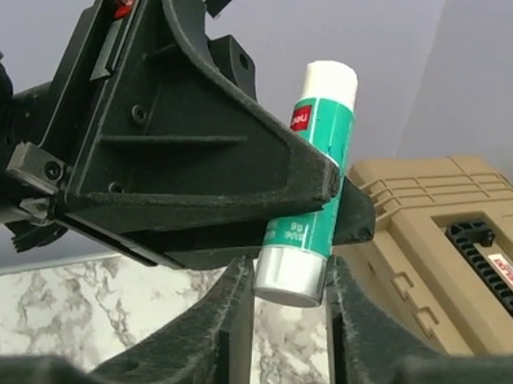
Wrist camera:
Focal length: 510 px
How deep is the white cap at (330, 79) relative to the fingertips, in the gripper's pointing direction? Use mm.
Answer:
48
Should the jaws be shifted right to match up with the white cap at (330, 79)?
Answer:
Yes
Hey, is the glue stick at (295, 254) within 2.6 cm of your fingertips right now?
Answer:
Yes
